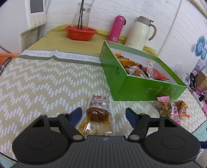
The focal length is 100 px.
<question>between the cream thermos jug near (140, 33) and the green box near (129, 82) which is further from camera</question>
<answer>The cream thermos jug</answer>
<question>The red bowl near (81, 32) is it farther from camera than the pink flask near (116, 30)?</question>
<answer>No</answer>
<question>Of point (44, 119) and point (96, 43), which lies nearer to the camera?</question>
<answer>Point (44, 119)</answer>
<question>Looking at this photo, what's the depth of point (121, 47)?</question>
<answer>0.336 m</answer>
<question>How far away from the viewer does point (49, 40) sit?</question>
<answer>0.362 m</answer>
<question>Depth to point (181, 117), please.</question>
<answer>0.227 m</answer>
